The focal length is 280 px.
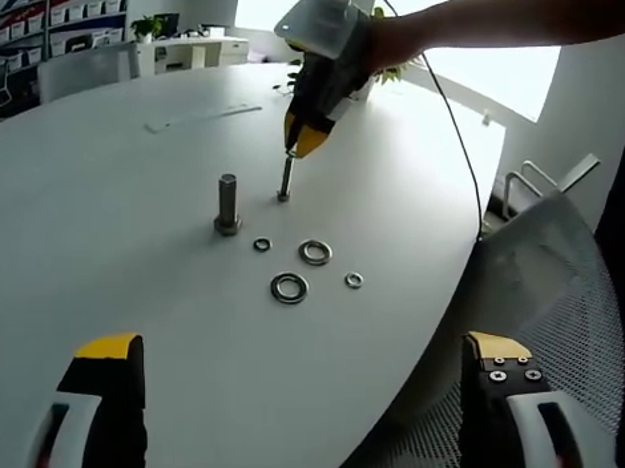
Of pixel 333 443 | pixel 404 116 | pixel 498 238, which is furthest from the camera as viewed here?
pixel 404 116

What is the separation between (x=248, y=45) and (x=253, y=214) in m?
4.392

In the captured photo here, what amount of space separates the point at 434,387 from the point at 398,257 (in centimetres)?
16.4

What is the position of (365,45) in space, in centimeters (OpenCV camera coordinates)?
(5.7, -19.1, 23.8)

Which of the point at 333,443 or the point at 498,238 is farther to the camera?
the point at 498,238

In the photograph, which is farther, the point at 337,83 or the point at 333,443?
the point at 337,83

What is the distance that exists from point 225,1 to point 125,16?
2.188 metres

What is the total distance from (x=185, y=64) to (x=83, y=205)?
15.604ft

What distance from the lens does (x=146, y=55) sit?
241.4 cm

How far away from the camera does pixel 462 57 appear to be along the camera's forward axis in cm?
209.1

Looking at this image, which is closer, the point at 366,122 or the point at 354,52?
the point at 354,52

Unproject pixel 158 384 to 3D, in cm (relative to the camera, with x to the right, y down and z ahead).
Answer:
(-11.4, 11.8, 16.9)

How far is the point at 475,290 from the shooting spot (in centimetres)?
31.3

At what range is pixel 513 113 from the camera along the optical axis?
2008 millimetres

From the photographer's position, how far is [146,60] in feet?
7.968

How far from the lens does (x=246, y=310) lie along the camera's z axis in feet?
0.788

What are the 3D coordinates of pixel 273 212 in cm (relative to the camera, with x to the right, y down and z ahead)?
(-4.9, -2.8, 35.2)

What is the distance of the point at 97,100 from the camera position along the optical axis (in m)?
0.605

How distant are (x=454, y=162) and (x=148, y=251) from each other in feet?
2.215

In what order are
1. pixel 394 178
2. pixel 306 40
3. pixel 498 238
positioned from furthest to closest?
pixel 394 178, pixel 498 238, pixel 306 40

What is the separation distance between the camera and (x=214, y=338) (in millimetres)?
212

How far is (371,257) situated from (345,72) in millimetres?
206

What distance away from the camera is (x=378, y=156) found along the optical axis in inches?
21.60
